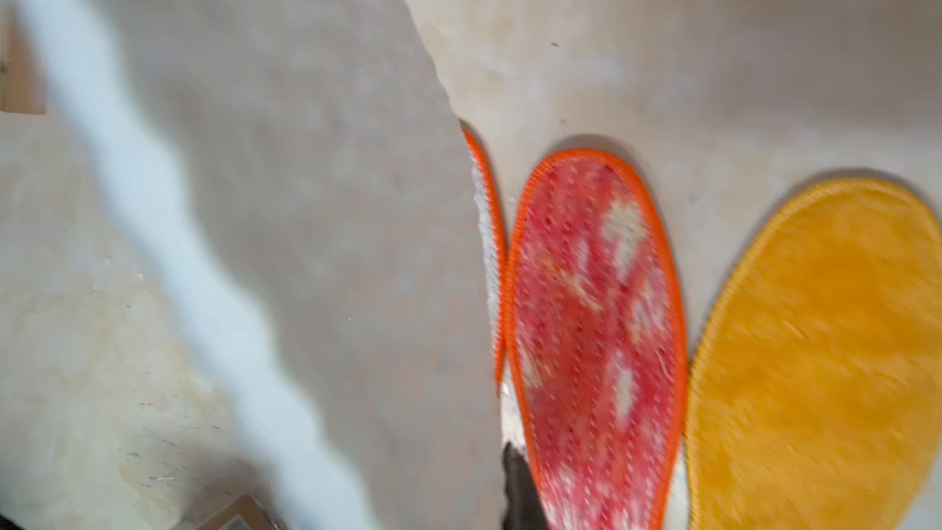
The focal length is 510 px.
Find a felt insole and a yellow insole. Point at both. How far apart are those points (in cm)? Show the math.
Felt insole: at (593, 299), depth ~ 21.6 cm
Yellow insole: at (826, 356), depth ~ 18.5 cm
Difference in the image plane ~ 7.9 cm
Depth difference = 21.6 - 18.5 = 3.1 cm
Straight-line distance = sqrt(difference in the image plane**2 + depth difference**2) = sqrt(7.9**2 + 3.1**2) = 8.5 cm
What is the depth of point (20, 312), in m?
0.399
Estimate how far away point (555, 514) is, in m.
0.227
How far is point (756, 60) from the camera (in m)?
0.193
